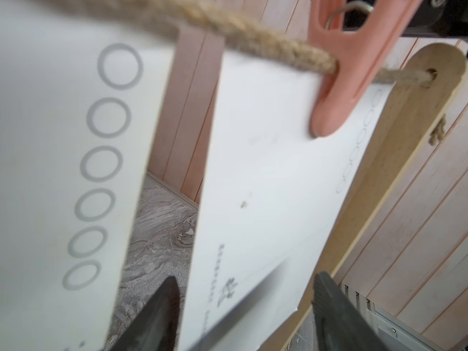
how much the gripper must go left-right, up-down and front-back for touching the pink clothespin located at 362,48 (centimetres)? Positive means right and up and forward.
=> (3.0, 8.1, 0.5)
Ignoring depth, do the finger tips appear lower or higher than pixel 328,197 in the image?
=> lower
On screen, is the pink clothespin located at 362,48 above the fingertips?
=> yes
